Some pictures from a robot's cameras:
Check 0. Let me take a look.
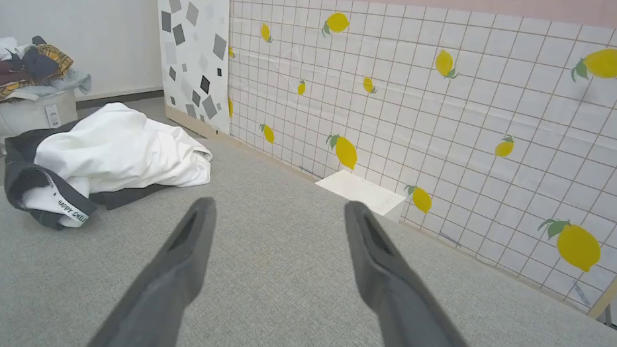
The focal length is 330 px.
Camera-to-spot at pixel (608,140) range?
The depth is 66.7 cm.

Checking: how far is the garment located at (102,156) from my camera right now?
It's 33.7 cm away.

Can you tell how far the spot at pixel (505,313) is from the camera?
It's about 32.2 cm away.

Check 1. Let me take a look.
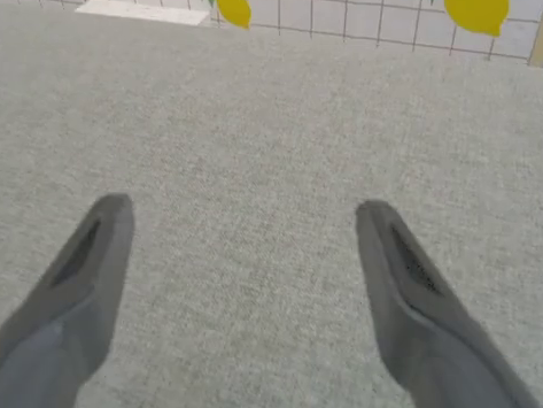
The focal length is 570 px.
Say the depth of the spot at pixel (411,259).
The camera is 9.6 cm from the spot at pixel (411,259).

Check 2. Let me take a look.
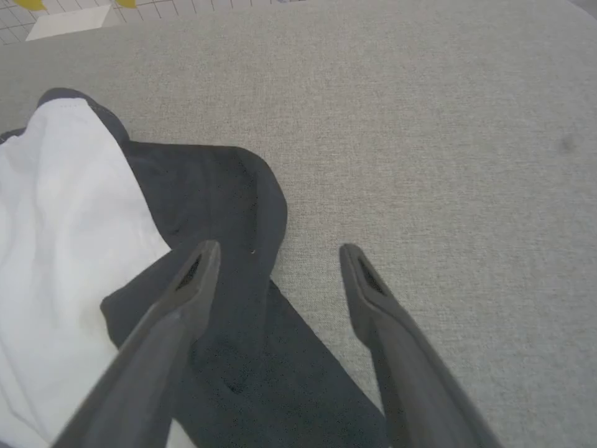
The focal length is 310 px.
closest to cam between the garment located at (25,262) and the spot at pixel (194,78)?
That would be the garment located at (25,262).

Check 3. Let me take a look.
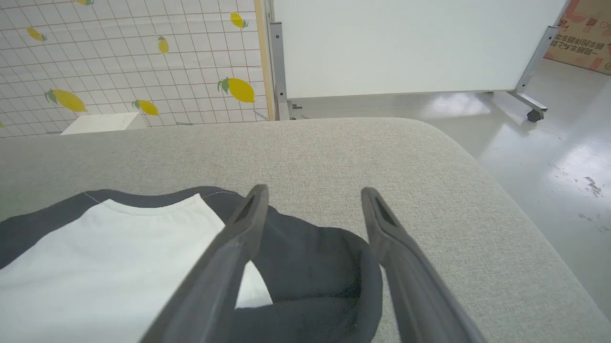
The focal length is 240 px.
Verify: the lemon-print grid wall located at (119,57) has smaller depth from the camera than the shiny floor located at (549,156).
yes

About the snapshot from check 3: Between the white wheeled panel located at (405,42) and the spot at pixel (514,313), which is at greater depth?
The white wheeled panel located at (405,42).

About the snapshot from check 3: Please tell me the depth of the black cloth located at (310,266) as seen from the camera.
The depth is 19.2 cm.

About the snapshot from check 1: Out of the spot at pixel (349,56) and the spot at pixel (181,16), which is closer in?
The spot at pixel (349,56) is nearer.

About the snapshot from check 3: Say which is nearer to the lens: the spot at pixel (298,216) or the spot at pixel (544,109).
The spot at pixel (298,216) is nearer.

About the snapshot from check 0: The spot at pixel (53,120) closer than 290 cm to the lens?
yes

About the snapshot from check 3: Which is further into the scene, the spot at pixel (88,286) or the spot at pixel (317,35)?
It's the spot at pixel (317,35).

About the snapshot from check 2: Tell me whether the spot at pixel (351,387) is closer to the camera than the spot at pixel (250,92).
yes

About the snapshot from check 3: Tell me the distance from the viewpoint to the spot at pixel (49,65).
Somewhere near 69.9 cm.

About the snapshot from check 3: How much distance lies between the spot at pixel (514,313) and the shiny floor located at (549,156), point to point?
It's about 100.2 cm.

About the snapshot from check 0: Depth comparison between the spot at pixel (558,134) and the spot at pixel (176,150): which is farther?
The spot at pixel (558,134) is further away.

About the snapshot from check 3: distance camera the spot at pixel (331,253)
The spot at pixel (331,253) sits about 20.1 cm away.

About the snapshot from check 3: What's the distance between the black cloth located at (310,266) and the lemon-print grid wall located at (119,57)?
Best guess: 88.3 cm.

